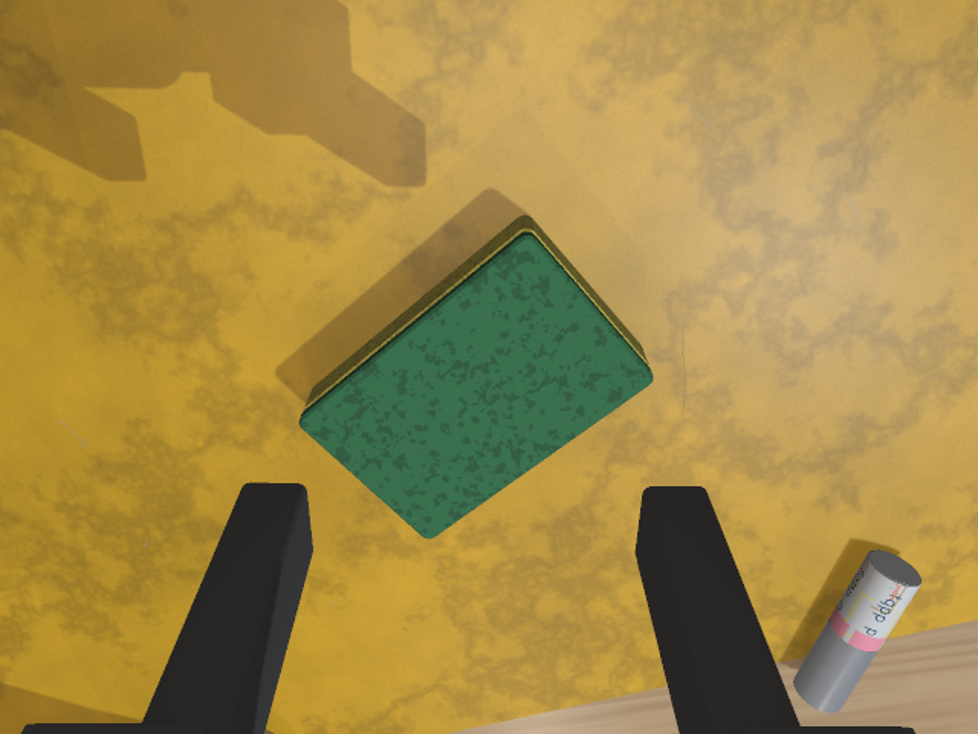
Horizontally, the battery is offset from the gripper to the right.
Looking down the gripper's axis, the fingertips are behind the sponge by 10.2 cm.
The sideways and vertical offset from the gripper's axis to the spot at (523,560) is 1.8 cm right and 12.0 cm down.
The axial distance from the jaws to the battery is 10.4 cm.
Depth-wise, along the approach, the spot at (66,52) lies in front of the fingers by 13.0 cm.
